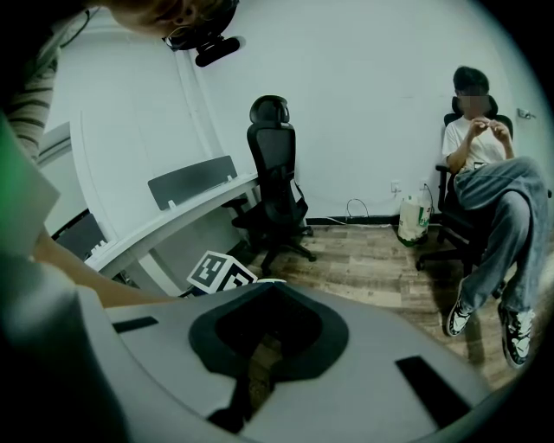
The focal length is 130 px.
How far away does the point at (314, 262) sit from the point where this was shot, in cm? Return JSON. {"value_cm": 98.5}
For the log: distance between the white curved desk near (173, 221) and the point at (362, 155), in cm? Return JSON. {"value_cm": 129.0}
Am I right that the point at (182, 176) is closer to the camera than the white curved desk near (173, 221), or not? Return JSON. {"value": false}
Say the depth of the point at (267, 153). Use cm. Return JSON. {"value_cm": 68.1}
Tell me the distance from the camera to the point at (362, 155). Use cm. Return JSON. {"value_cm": 88.4}
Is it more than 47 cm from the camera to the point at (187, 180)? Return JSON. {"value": true}
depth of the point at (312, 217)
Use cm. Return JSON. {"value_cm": 141.5}
